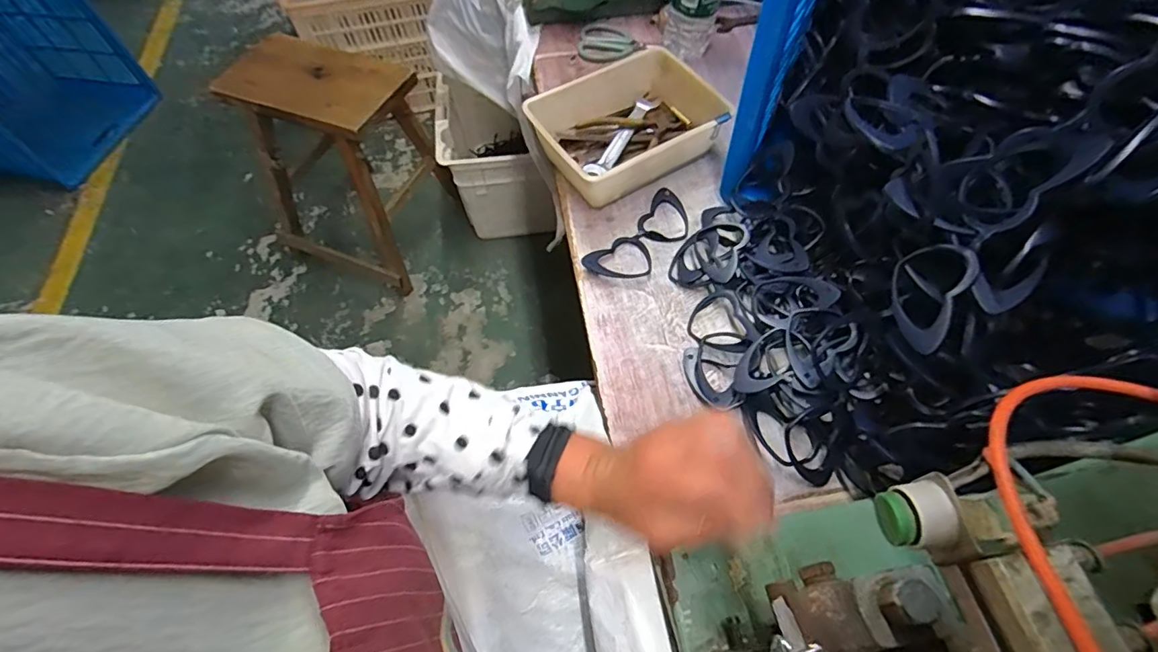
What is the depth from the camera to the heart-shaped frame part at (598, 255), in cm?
55.9
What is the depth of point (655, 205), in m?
0.592
